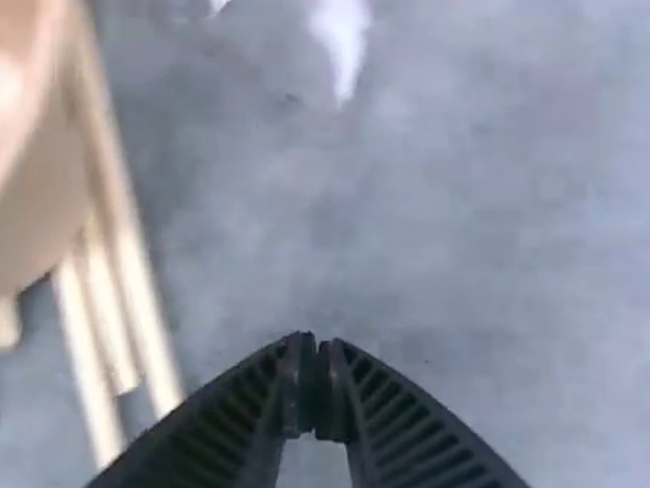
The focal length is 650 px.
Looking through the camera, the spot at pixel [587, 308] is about 17.4 centimetres away.
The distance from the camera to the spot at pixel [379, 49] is 16.9 centimetres.
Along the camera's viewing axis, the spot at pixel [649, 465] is 17.3 centimetres out.
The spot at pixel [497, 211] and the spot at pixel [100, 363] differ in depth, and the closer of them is the spot at pixel [100, 363].
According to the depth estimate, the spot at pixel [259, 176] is 16.0 centimetres from the camera.
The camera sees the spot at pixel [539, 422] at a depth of 16.8 centimetres.
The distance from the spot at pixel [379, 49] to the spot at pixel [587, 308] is 8.9 centimetres.
